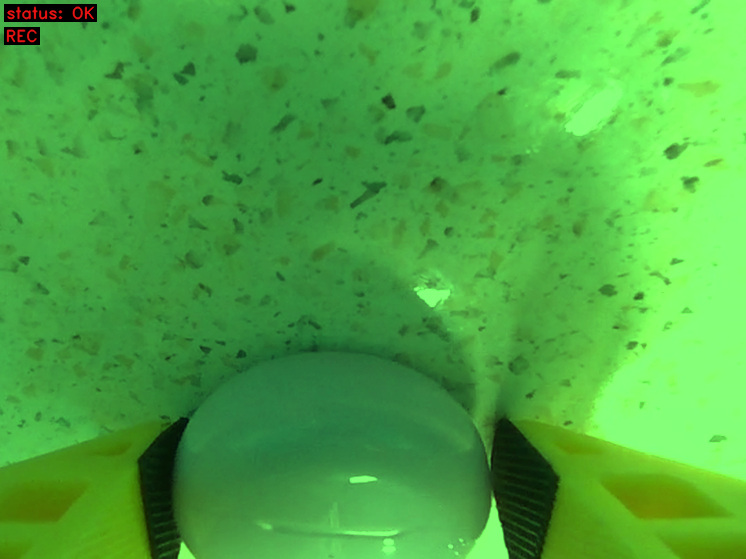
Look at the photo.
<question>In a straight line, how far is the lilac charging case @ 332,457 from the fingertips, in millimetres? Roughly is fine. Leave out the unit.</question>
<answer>22</answer>
